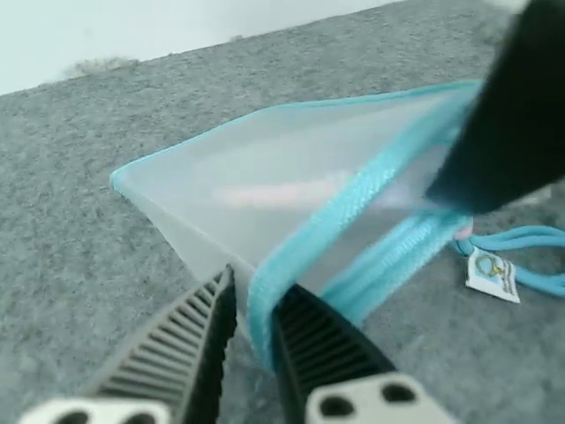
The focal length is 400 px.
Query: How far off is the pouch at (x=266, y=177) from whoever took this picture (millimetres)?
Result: around 236 mm
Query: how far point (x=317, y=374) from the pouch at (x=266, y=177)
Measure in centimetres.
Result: around 16.3 cm
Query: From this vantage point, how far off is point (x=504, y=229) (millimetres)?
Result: around 225 mm
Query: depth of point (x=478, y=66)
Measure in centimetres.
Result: around 37.8 cm
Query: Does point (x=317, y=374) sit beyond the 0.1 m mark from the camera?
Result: no
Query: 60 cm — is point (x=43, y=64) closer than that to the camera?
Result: yes
